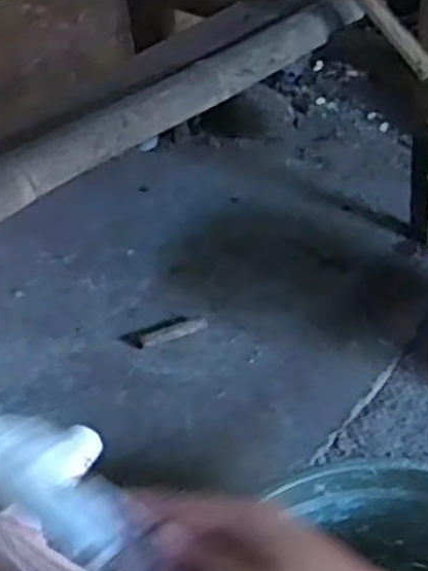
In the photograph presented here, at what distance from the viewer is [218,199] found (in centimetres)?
173.1

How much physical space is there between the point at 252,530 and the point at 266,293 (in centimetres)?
104.4

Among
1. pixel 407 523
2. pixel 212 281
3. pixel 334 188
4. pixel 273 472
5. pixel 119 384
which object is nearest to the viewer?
pixel 407 523

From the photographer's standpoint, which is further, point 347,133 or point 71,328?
point 347,133

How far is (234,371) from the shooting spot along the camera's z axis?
1290mm

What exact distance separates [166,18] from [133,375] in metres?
0.800

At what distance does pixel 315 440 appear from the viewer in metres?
1.194

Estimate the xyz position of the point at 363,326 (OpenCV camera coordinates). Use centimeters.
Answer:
(25.1, 6.9, 136.6)

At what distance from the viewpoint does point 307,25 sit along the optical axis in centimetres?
141.3

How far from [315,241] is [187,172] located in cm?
38.6

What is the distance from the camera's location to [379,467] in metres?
0.932

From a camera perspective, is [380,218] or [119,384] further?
[380,218]

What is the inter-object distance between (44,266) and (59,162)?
1.634 feet

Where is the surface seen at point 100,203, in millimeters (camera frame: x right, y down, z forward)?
(-225, -163, 1728)

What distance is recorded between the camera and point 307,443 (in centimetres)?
119.1

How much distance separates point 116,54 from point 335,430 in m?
0.958

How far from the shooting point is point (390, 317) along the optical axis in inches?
54.09

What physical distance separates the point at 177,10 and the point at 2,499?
1.487 meters

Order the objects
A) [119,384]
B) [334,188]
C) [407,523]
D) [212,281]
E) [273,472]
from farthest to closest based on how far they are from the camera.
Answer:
1. [334,188]
2. [212,281]
3. [119,384]
4. [273,472]
5. [407,523]

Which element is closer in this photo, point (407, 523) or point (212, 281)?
point (407, 523)

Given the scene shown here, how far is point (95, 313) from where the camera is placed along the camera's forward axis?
4.793ft

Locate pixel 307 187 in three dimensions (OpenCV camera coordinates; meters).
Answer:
(0.201, -0.207, 1.775)

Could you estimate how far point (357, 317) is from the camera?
138.4 cm
